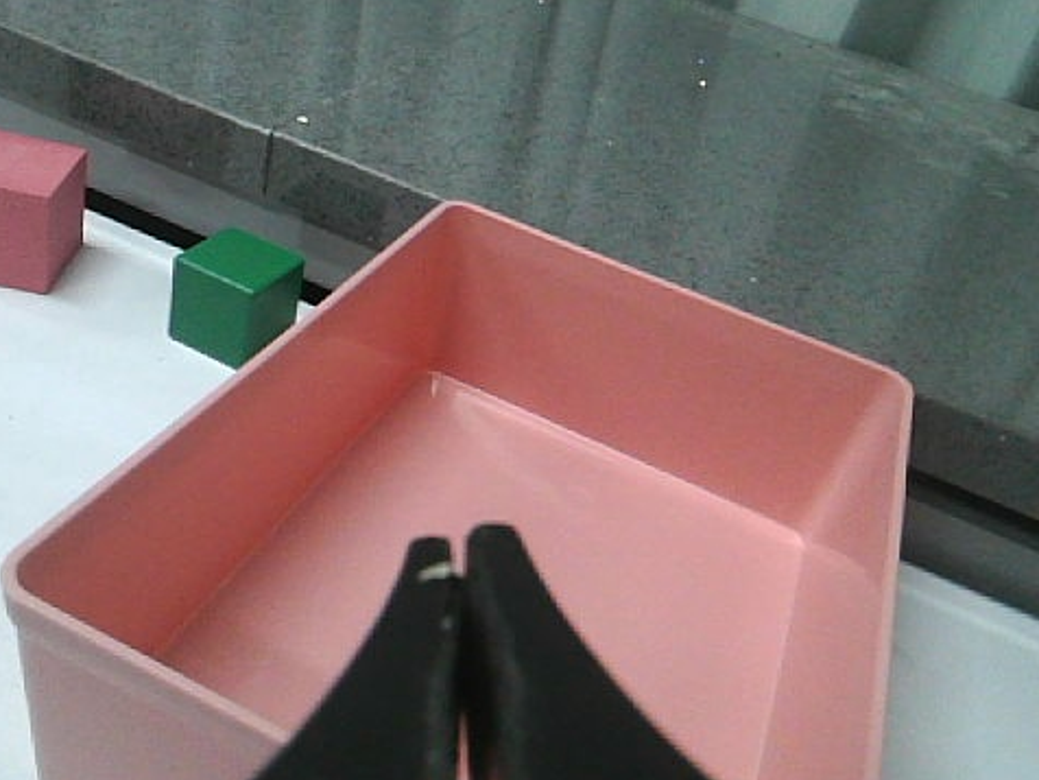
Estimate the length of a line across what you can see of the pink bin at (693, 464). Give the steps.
Real size: about 29.4 cm
Edge pixels: (47, 527), (898, 538)
Apparent size = sqrt((898 - 47)^2 + (538 - 527)^2) = 851 px
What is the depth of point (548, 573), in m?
0.475
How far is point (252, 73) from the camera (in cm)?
64.1
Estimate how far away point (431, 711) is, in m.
0.079
